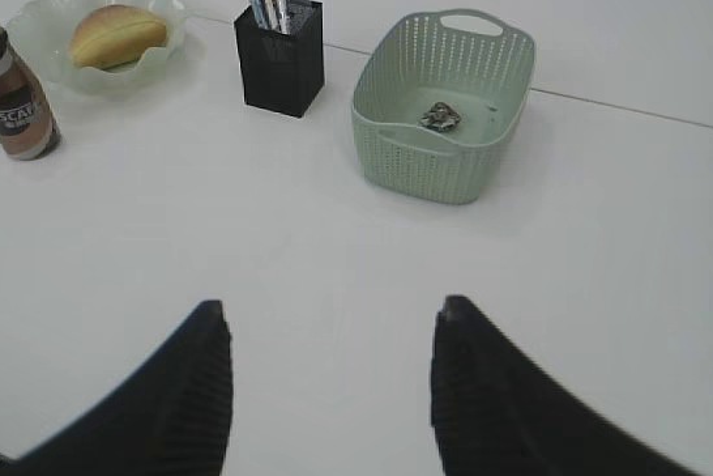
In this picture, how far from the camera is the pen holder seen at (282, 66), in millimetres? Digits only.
681
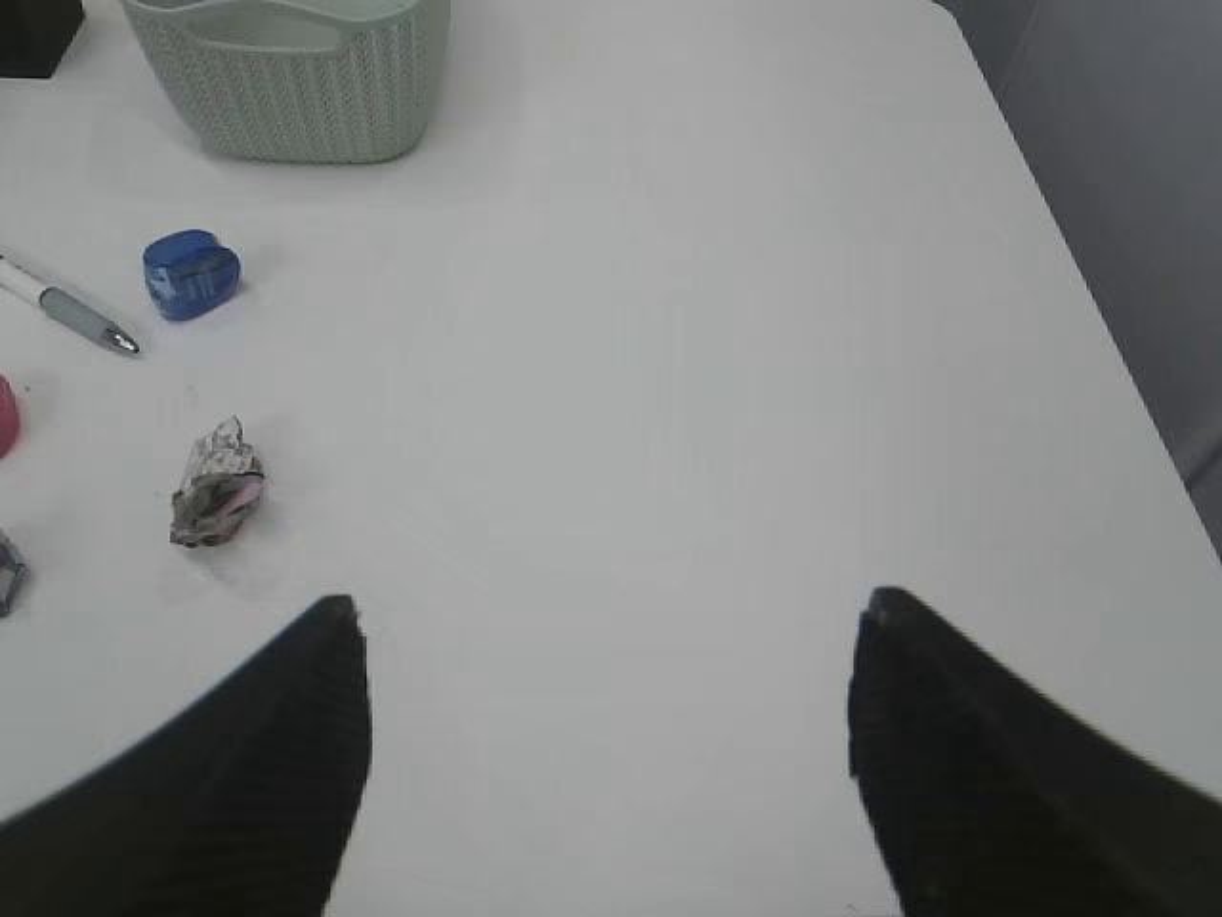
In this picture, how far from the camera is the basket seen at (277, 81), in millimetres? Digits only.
461
